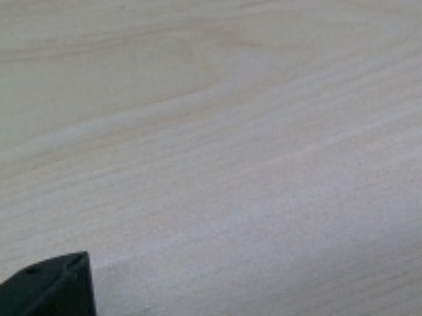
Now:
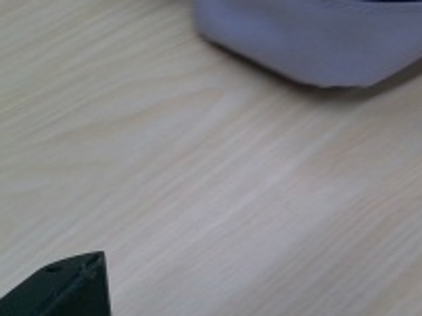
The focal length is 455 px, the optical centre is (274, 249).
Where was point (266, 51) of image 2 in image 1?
out of view
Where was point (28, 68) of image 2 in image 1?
out of view
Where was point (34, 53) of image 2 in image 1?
out of view
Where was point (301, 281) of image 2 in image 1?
out of view
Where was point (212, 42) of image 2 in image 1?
out of view
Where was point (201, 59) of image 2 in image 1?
out of view
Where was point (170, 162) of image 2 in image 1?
out of view
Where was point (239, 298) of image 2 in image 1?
out of view
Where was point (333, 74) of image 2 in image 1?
out of view
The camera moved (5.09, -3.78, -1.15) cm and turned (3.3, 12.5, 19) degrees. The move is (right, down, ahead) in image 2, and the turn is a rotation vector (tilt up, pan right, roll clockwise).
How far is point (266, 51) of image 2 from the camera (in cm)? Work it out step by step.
Same point in image 1: out of view, so can't triangulate
Estimated depth ≈ 18.0 cm
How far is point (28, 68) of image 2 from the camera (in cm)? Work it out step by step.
Same point in image 1: out of view, so can't triangulate
Estimated depth ≈ 19.4 cm
